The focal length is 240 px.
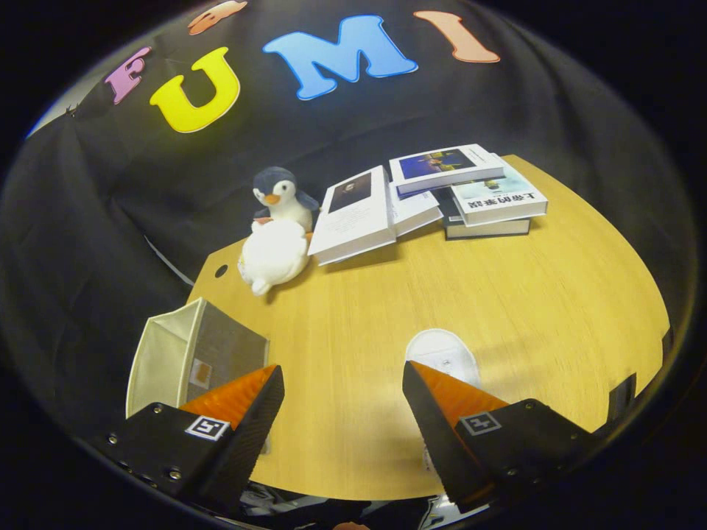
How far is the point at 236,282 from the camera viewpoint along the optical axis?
620 mm

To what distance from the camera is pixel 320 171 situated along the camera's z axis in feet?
2.27

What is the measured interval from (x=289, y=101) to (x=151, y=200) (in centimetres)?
68.8

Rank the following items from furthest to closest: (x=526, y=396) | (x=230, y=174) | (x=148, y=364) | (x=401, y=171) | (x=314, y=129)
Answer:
1. (x=230, y=174)
2. (x=314, y=129)
3. (x=401, y=171)
4. (x=148, y=364)
5. (x=526, y=396)

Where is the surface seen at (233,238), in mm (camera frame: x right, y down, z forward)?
(-476, -124, 874)

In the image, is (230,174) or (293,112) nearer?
(293,112)

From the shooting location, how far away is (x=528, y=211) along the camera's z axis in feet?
1.11

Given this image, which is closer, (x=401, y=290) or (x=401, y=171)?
(x=401, y=290)

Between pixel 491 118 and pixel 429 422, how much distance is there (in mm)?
828

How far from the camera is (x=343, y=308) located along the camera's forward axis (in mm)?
421

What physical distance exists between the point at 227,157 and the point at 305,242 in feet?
1.56

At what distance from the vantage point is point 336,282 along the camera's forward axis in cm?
46.8

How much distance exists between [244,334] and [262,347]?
0.06m

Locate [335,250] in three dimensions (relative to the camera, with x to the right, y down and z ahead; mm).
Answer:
(-33, -30, 439)

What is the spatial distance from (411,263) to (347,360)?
0.22 metres

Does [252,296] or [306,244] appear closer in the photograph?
[306,244]

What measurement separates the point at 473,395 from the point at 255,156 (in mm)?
801

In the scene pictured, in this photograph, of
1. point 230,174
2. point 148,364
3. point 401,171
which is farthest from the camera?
point 230,174

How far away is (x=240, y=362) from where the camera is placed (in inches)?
12.72

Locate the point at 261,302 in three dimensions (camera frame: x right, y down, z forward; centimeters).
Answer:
(-20.9, 9.6, 51.8)

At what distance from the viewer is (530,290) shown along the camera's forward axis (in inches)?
11.72

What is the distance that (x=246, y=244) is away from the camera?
0.50 metres

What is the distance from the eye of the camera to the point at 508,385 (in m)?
0.23
